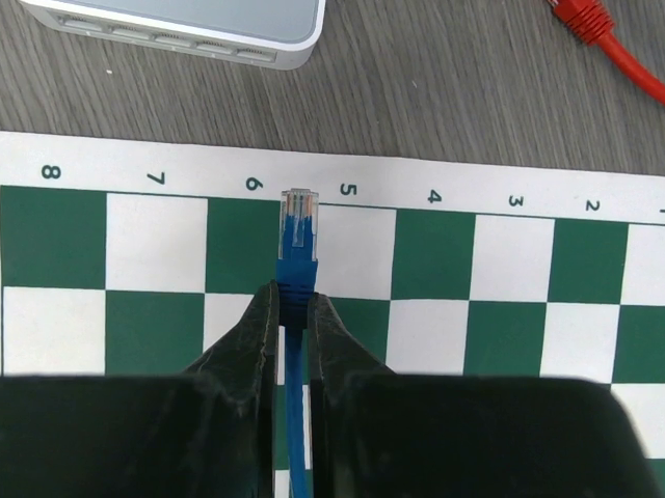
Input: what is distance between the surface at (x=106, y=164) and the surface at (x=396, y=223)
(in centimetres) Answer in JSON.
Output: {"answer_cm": 11.4}
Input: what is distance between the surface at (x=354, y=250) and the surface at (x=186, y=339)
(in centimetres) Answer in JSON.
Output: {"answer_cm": 7.5}
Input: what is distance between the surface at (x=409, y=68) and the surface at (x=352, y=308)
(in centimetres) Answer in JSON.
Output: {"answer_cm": 10.0}
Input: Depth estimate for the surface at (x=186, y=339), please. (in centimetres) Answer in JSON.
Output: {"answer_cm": 17.2}
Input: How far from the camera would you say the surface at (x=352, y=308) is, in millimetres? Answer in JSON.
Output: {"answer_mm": 184}
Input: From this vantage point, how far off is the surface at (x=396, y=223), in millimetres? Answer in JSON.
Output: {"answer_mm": 185}
